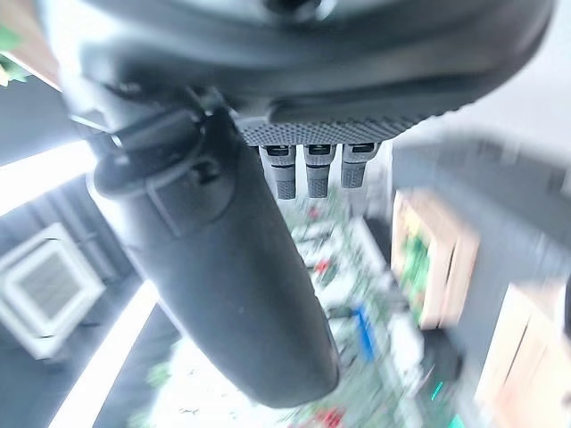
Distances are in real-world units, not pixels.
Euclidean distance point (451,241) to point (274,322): 92.4 cm
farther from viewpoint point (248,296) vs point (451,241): point (451,241)
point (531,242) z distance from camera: 64.5 cm
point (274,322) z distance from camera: 7.6 cm
